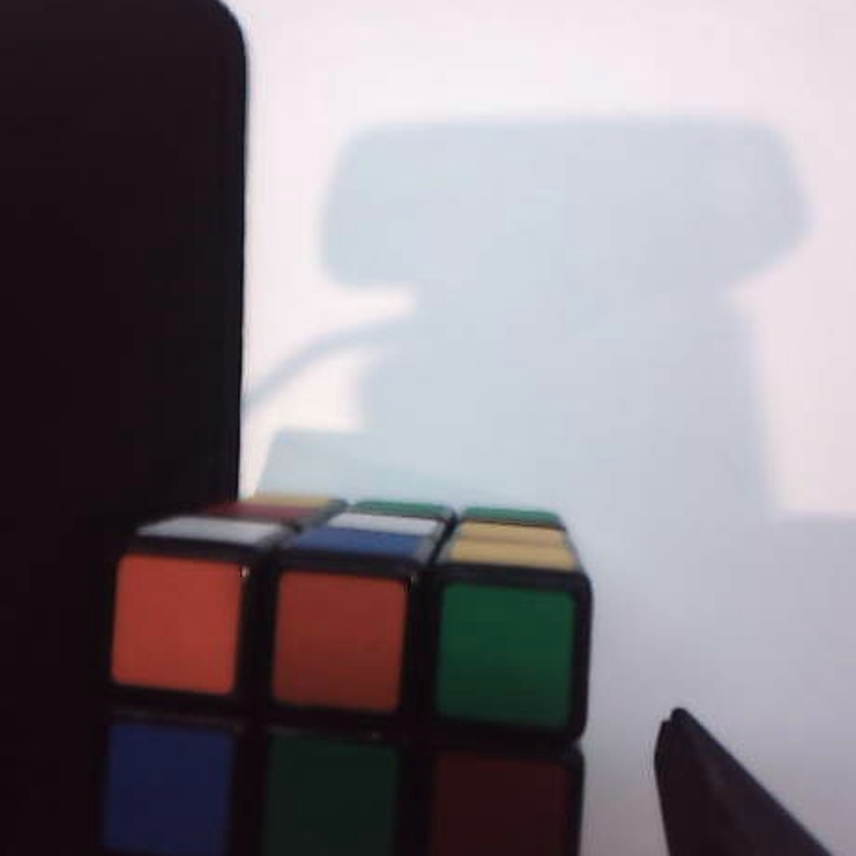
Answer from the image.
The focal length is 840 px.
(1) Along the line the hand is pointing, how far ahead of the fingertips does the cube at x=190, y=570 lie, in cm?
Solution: About 1.2 centimetres.
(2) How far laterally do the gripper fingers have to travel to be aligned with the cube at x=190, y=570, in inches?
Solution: 0.7 inches left, more or less.
